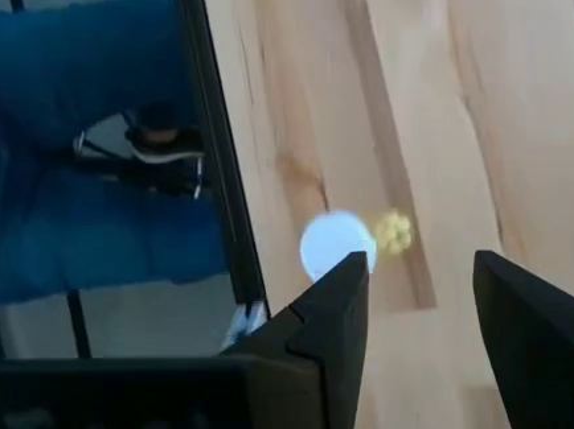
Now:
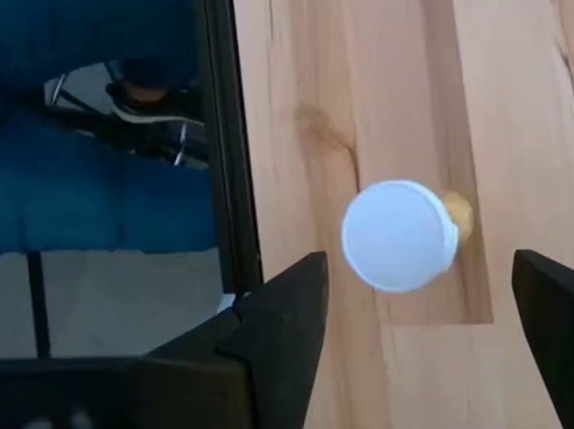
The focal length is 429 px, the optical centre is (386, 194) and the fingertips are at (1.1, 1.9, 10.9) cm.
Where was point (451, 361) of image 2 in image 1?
[410, 339]
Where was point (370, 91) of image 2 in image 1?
[329, 139]
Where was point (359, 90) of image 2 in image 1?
[320, 139]
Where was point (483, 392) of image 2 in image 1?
[436, 362]
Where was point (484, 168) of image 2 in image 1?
[418, 192]
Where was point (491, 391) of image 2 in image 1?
[442, 361]
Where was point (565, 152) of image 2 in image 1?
[474, 175]
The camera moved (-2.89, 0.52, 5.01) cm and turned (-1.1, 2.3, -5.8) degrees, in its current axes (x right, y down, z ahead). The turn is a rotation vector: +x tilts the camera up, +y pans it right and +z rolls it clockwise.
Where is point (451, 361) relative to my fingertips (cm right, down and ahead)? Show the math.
Match in image 1: (410, 339)
Lens distortion: small
Corrected for the turn = (410, 339) rotated by (1.1, -2.3, 5.8) degrees = (378, 331)
Shift in x = 378 - 451 = -73 px
Pixels from centre = 378 - 386 = -8 px
Depth = (focal length * move right - pixels from centre * move ahead) / shift = (429 * (-2.89) - (-8) * 5.01) / (-73) = (-1239.81 - (-40.08)) / (-73) = -1199.73 / (-73) = 16.4 cm
Right of the camera = (x - centre x) * depth / focal length = (451 - 386) * 16.4 / 429 = 2.5 cm
Down from the camera = (y - centre y) * depth / focal length = (361 - 194) * 16.4 / 429 = 6.4 cm
Offset = (right, down, depth) - fingertips = (2.5, 6.4, 16.4) - (1.1, 1.9, 10.9) = (1.4, 4.5, 5.5) cm
Is that point where the fingertips would close? no
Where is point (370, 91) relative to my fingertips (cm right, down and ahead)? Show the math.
Match in image 1: (329, 139)
Lens distortion: small
Corrected for the turn = (329, 139) rotated by (1.1, -2.3, 5.8) degrees = (318, 124)
Shift in x = 318 - 370 = -52 px
Pixels from centre = 318 - 386 = -68 px
Depth = (focal length * move right - pixels from centre * move ahead) / shift = (429 * (-2.89) - (-68) * 5.01) / (-52) = (-1239.81 - (-340.68)) / (-52) = -899.13 / (-52) = 17.3 cm
Right of the camera = (x - centre x) * depth / focal length = (370 - 386) * 17.3 / 429 = -0.6 cm
Down from the camera = (y - centre y) * depth / focal length = (91 - 194) * 17.3 / 429 = -4.2 cm
Offset = (right, down, depth) - fingertips = (-0.6, -4.2, 17.3) - (1.1, 1.9, 10.9) = (-1.7, -6.1, 6.4) cm
Is that point where the fingertips would close? no
